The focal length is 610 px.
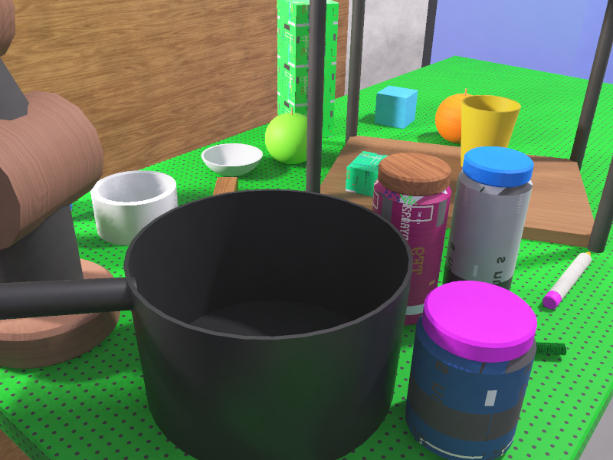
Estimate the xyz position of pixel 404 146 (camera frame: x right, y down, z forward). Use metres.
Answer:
(0.141, -0.120, 0.888)

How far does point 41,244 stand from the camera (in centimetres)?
46.7

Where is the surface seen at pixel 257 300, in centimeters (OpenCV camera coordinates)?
(-4.6, 6.5, 56.7)

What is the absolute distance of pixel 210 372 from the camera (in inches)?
14.38

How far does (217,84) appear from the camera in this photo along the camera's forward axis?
4.399 feet

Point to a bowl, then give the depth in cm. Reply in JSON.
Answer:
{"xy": [231, 158], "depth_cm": 85.8}

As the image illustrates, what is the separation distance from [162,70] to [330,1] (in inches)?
18.44

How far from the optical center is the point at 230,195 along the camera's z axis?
1.679 feet

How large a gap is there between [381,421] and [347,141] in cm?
53.3

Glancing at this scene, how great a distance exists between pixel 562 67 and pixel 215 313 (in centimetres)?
117.2

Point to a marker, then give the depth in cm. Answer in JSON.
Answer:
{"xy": [567, 280], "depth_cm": 59.0}

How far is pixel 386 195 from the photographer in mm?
491

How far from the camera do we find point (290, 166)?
855mm

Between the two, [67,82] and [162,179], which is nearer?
[162,179]

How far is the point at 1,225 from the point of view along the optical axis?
1.400 feet

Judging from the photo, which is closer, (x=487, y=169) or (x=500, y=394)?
(x=500, y=394)

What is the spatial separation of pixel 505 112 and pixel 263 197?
385mm

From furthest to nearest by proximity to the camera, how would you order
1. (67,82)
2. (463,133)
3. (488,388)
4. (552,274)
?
1. (67,82)
2. (463,133)
3. (552,274)
4. (488,388)

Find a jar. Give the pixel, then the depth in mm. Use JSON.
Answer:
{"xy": [488, 216], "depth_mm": 499}

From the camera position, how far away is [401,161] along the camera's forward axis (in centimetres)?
50.5
